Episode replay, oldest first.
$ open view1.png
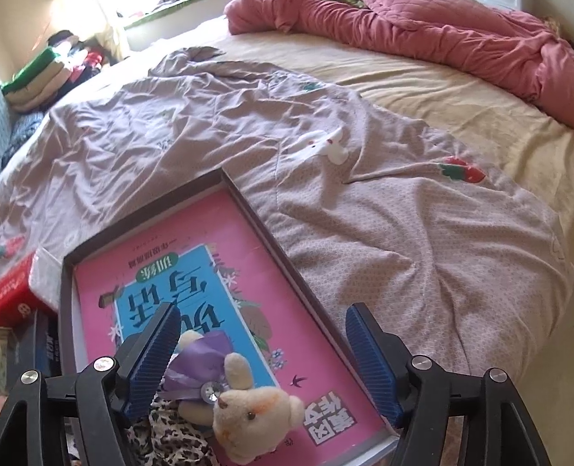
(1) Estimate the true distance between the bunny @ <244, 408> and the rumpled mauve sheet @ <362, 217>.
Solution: ~19.2 cm.
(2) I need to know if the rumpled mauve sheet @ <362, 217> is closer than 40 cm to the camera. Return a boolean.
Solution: True
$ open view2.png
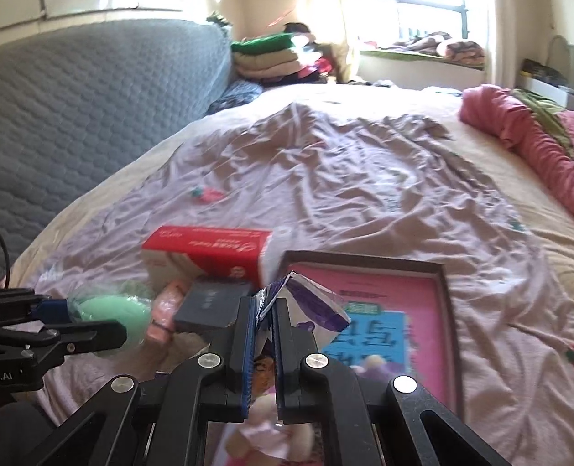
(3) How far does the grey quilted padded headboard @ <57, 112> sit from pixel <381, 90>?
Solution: ~159.0 cm.
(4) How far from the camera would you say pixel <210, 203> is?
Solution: ~59.2 cm.
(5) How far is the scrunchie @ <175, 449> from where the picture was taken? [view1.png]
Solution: ~13.8 cm.
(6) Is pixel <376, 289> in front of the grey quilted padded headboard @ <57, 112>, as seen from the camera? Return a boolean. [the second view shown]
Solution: True
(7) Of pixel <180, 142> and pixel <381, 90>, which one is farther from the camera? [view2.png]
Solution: Pixel <381, 90>.
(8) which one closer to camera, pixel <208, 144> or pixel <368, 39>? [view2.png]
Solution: Pixel <208, 144>.
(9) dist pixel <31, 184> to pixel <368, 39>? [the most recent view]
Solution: ~356.4 cm.
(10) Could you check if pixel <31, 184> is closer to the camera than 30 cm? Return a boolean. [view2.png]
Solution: False
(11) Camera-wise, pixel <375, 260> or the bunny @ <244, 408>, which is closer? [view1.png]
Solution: The bunny @ <244, 408>.
